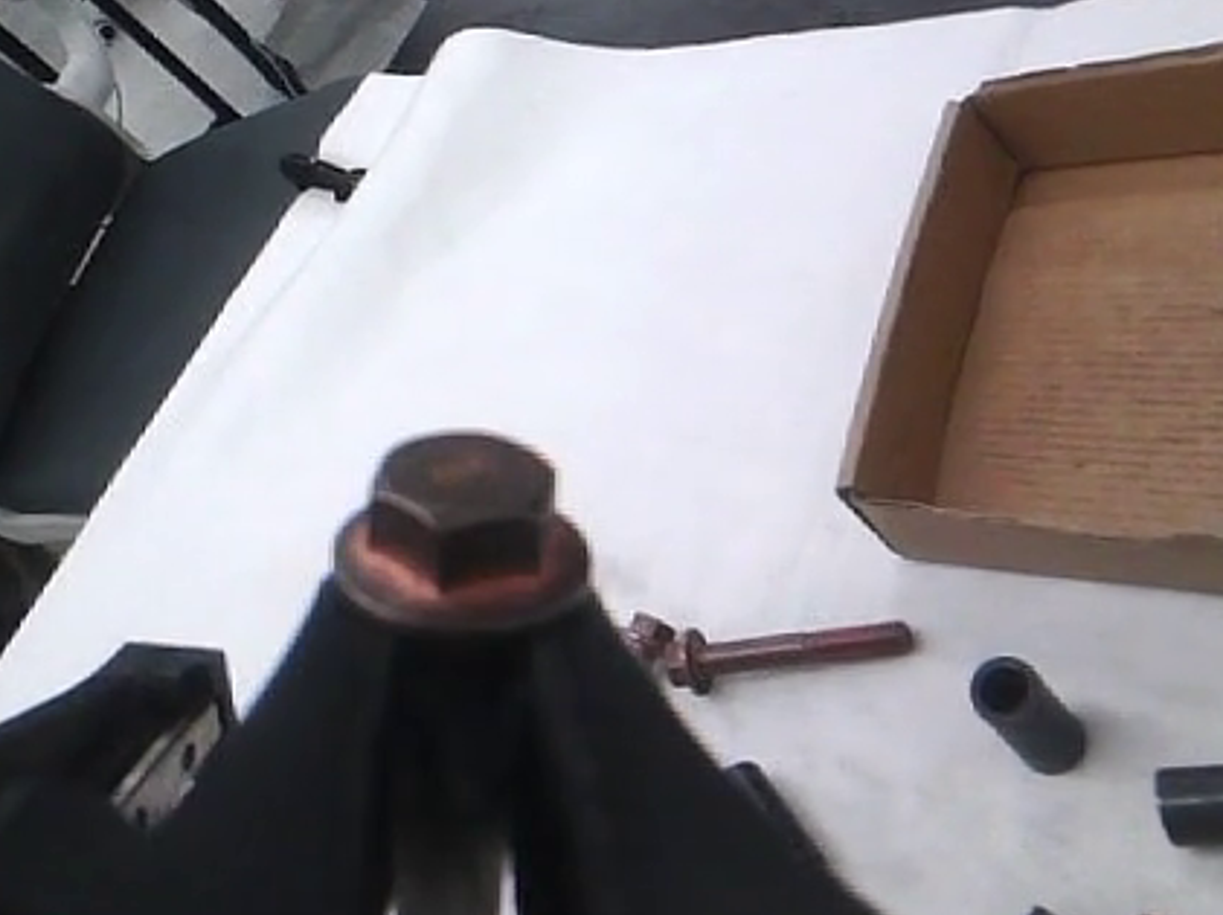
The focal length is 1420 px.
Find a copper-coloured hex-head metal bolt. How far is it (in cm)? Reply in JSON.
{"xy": [698, 660], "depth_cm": 44.0}
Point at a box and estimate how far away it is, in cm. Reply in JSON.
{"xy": [1131, 376], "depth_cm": 41.8}
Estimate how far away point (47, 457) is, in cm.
147.0
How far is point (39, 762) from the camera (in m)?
0.205
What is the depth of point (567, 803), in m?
0.086
